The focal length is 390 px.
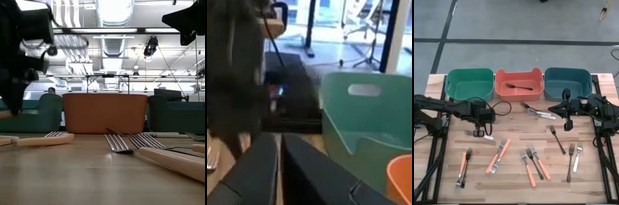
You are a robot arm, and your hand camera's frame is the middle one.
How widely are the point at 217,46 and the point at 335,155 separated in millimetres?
308

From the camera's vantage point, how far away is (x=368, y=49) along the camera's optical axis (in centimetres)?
453.9

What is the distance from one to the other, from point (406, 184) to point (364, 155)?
64mm

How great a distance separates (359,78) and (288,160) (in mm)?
635

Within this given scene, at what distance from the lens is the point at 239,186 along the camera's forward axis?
0.239ft

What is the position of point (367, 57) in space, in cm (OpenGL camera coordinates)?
(61.5, 49.7, -435.4)

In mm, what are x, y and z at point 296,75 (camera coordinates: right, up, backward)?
(-17, 32, -454)

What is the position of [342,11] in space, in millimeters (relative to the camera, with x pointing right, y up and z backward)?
(361, 1040, -4459)

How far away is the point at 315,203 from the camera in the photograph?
0.08 meters

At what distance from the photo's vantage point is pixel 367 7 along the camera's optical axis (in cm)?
442.9

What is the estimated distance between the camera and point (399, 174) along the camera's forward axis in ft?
1.43

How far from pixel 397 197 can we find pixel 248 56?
189mm

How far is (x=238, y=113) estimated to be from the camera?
382 mm

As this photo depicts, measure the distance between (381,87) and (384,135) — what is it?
0.295ft

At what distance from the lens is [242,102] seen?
1.227 ft

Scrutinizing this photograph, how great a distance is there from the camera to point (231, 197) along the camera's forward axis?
2.69 inches

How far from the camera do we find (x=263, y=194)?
7.0 centimetres

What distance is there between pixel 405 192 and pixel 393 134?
11.61 inches
